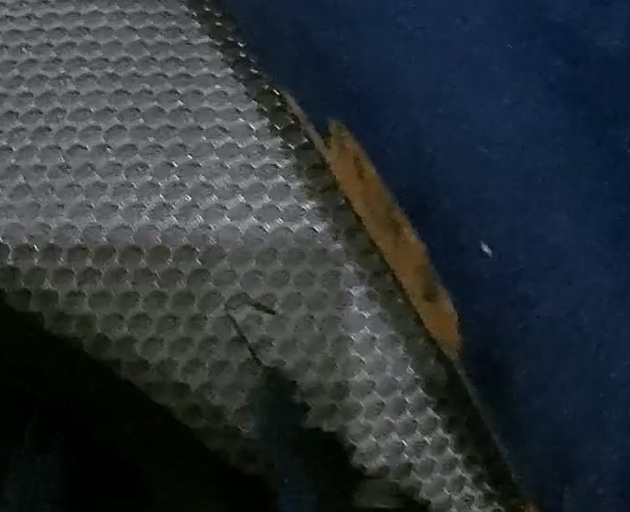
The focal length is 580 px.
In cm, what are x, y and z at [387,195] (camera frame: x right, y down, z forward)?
(1.4, -1.1, 11.0)

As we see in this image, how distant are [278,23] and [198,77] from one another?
30 mm

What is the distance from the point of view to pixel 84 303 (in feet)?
0.376

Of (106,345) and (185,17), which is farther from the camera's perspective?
(185,17)

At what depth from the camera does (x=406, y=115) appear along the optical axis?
9.7cm

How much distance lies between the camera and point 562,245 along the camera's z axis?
3.30 inches

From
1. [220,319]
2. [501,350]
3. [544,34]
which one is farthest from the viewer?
[220,319]

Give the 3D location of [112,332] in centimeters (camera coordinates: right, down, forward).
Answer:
(-4.2, 1.6, 11.5)

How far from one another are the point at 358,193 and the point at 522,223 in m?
0.039

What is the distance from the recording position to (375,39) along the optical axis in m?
0.095

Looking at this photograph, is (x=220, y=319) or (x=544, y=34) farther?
(x=220, y=319)

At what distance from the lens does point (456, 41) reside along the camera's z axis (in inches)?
3.30

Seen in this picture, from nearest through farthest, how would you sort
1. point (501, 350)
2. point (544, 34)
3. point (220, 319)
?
point (544, 34)
point (501, 350)
point (220, 319)

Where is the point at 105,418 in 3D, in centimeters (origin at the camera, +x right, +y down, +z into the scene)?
(-4.2, 3.4, 11.1)

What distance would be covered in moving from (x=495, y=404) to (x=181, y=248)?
74 mm

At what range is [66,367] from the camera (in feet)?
0.364

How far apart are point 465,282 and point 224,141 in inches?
2.53

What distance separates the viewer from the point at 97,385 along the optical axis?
112mm

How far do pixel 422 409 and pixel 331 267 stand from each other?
39mm

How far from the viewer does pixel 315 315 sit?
128 mm

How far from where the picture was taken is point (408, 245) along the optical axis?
0.112m

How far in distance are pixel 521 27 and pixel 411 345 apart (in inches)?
3.04
